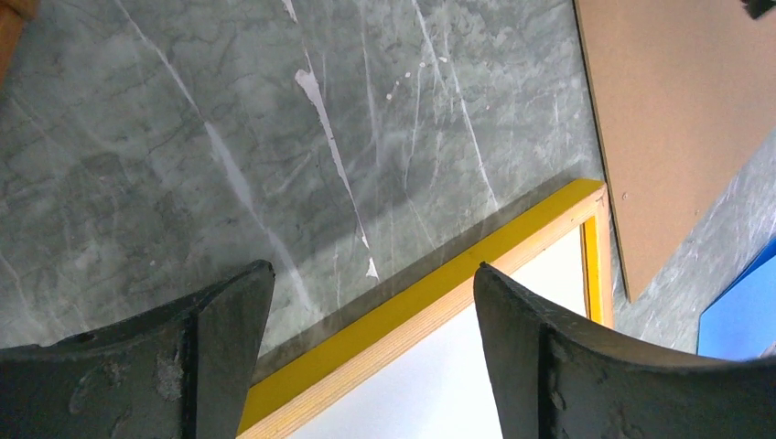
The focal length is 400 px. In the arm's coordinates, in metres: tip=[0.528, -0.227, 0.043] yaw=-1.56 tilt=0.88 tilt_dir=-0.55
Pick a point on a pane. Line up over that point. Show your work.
Pane: pixel (551, 274)
Where the gripper would land: (341, 253)
Offset right in the picture ≈ 0.143 m
Offset up in the picture ≈ -0.032 m
Picture right, in the arm's axes = (cos(yaw), sin(yaw)) = (cos(-1.56), sin(-1.56)) = (0.011, -1.000)
Picture up, in the arm's axes = (-sin(yaw), cos(yaw)) = (1.000, 0.011)
Move = offset right · picture right + offset up · picture up = 0.143 · (0.011, -1.000) + (-0.032) · (1.000, 0.011) = (-0.030, -0.143) m
Goal = tip + move = (0.528, -0.227) + (-0.030, -0.143) = (0.498, -0.370) m
Distance to move = √((-0.030)² + (-0.143)²) = 0.146 m
Lined up to begin with (within 0.02 m)? 0.146 ≥ 0.02, so no
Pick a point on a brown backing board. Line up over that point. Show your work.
Brown backing board: pixel (680, 54)
Where the gripper would land: (341, 253)
Offset right in the picture ≈ 0.273 m
Offset up in the picture ≈ 0.117 m
Picture right, in the arm's axes = (cos(yaw), sin(yaw)) = (cos(-1.56), sin(-1.56)) = (0.011, -1.000)
Picture up, in the arm's axes = (-sin(yaw), cos(yaw)) = (1.000, 0.011)
Move = offset right · picture right + offset up · picture up = 0.273 · (0.011, -1.000) + 0.117 · (1.000, 0.011) = (0.120, -0.272) m
Goal = tip + move = (0.528, -0.227) + (0.120, -0.272) = (0.648, -0.499) m
Distance to move = √(0.120² + (-0.272)²) = 0.297 m
Lined up to begin with (within 0.02 m)? 0.297 ≥ 0.02, so no
